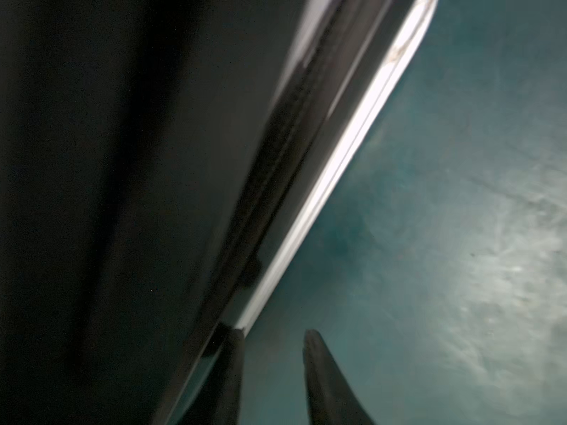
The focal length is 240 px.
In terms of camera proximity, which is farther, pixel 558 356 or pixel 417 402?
pixel 417 402

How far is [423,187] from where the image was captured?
134mm

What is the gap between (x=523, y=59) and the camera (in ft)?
0.368

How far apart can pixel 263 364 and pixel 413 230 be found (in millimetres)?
149

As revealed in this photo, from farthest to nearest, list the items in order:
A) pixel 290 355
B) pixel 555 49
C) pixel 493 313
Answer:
pixel 290 355
pixel 493 313
pixel 555 49

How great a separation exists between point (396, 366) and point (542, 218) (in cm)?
10.7

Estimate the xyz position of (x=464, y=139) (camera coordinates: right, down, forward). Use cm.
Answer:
(9.3, -3.6, 12.4)

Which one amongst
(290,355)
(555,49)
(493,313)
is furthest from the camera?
(290,355)

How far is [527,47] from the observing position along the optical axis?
0.111 m

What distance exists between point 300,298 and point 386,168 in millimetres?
101

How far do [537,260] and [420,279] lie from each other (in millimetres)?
51

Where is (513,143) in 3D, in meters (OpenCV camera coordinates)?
(0.111, -0.031, 0.117)

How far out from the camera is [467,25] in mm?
118

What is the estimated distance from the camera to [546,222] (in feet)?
0.380

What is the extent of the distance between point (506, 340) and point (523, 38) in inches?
5.44

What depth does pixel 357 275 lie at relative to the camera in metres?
0.155

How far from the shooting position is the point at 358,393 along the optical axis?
16.3cm

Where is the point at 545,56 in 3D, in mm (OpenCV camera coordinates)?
(118, -66, 109)

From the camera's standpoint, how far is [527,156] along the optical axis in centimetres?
11.6

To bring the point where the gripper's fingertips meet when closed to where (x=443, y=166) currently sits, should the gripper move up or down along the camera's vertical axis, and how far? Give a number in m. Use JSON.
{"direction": "up", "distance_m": 0.072}

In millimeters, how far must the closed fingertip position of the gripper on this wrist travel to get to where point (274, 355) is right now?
107

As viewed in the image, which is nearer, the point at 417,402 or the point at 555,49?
the point at 555,49

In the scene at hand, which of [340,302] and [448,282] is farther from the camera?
[340,302]

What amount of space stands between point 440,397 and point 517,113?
14.9 centimetres

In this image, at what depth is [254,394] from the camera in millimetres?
200

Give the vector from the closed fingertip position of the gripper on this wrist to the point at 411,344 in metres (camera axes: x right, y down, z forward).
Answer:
(0.079, 0.025, 0.050)
